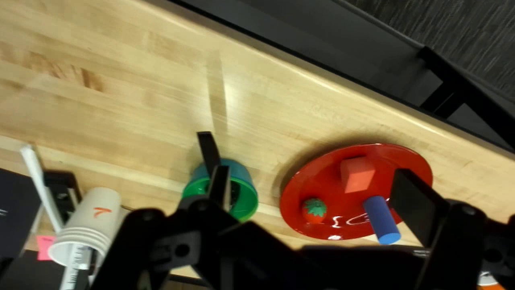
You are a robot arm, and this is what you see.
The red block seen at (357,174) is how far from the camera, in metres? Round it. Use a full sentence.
Looking through the camera, the red block seen at (357,174) is about 0.44 m away.
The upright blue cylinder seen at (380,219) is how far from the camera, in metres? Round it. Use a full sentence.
Looking through the camera, the upright blue cylinder seen at (380,219) is about 0.50 m away.
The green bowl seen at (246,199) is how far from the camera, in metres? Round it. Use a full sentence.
Looking through the camera, the green bowl seen at (246,199) is about 0.48 m away.
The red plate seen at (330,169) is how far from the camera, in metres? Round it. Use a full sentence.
Looking through the camera, the red plate seen at (330,169) is about 0.48 m away.
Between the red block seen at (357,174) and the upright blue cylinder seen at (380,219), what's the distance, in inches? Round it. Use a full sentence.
From the red block seen at (357,174) to the upright blue cylinder seen at (380,219) it is 5 in.
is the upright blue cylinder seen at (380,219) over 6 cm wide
no
